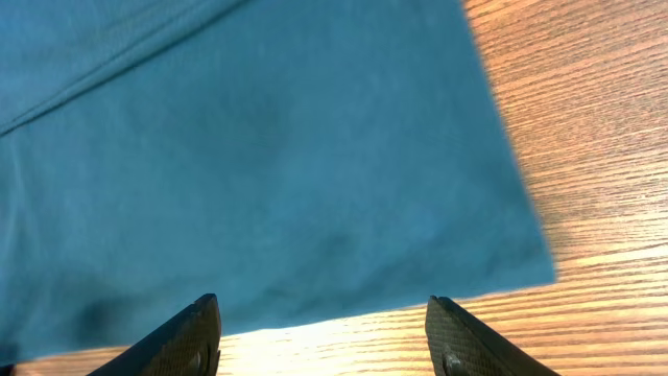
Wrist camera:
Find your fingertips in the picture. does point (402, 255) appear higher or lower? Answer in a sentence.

In the picture, point (402, 255) appears higher than the fingertips.

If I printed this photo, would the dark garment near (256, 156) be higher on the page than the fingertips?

Yes.

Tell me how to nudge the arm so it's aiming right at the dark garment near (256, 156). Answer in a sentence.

Centering the claw on the dark garment near (256, 156) means moving it 1.7 in to the left and 0.2 in up.

